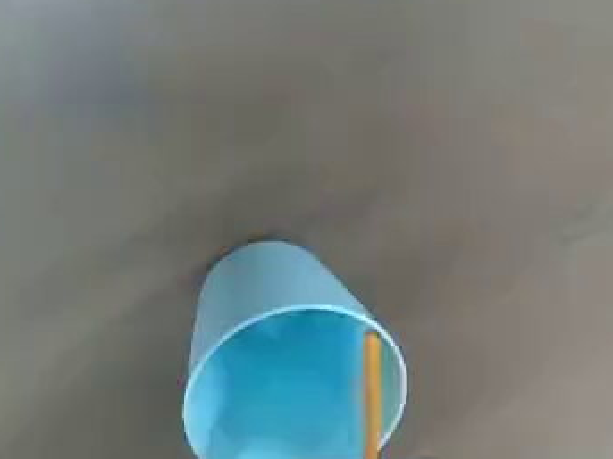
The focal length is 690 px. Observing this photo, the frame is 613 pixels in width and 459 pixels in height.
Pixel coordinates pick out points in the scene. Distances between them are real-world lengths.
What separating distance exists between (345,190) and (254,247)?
0.045 m

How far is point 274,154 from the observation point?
28.9 centimetres

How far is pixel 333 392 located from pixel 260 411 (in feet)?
0.101

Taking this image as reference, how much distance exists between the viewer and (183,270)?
300 millimetres

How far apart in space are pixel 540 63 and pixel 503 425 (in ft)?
0.628

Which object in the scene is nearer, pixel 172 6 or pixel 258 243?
pixel 172 6

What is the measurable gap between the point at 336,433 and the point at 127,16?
170 mm

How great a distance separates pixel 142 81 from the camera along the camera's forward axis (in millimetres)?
272

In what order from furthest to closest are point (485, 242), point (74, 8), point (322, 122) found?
point (485, 242) > point (322, 122) > point (74, 8)

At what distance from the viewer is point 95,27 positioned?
26.3cm

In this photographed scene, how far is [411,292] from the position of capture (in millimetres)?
321

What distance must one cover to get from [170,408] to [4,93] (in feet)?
0.485

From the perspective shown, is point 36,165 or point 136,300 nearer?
point 36,165

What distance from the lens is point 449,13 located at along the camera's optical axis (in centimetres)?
27.8

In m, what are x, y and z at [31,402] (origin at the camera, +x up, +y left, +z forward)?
(-0.075, 0.117, 0.311)

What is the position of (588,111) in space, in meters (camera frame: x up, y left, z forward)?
(0.054, -0.127, 0.302)

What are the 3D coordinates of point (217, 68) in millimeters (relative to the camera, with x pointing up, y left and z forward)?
(60, 33, 274)

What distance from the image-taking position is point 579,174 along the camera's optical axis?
31.2cm

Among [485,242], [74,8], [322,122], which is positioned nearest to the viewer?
[74,8]

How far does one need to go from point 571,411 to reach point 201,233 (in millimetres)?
225

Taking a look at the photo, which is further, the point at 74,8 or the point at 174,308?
the point at 174,308

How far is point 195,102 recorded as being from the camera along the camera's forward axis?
0.277 m

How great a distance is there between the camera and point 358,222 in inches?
11.99
